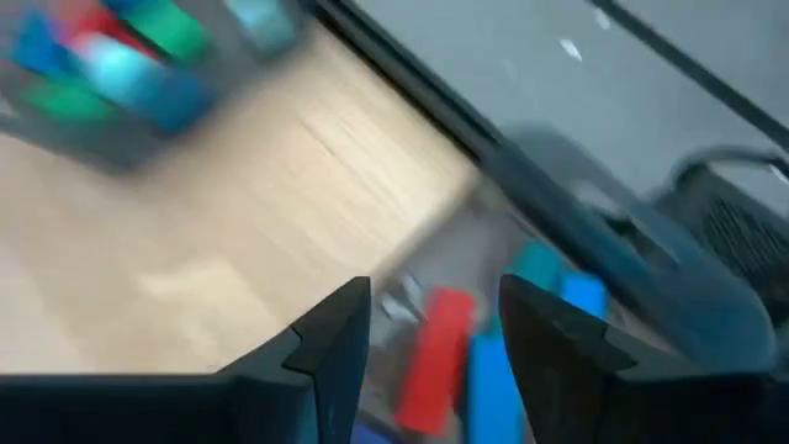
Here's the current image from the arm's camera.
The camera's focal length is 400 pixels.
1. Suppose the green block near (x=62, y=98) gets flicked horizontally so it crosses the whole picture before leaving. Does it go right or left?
right
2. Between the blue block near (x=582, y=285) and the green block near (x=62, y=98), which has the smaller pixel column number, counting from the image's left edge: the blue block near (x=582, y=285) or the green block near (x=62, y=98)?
the green block
